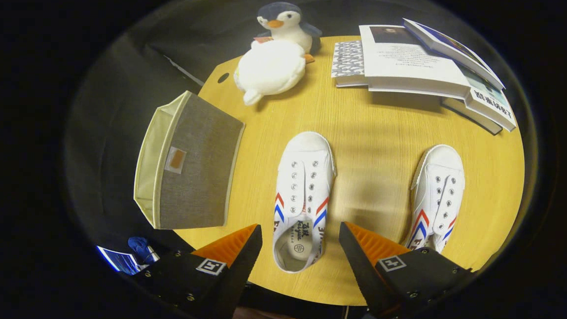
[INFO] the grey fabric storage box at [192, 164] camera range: 25.3 cm
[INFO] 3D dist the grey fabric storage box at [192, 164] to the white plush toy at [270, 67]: 25.0 cm
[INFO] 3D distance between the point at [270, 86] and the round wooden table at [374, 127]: 21.6 cm
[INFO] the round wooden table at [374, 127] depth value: 24.2 cm
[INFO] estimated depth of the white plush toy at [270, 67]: 26.5 cm
